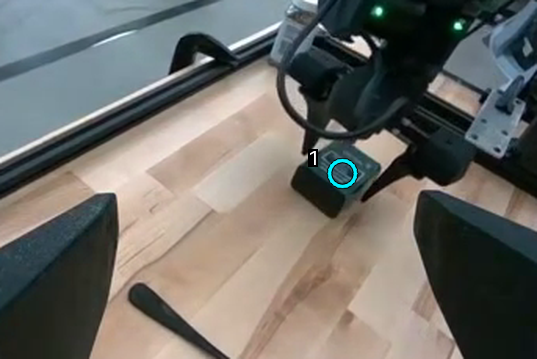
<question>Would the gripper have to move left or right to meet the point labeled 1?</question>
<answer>The point labeled 1? right.</answer>
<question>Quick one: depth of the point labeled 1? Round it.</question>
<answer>It's about 0.51 metres away.</answer>
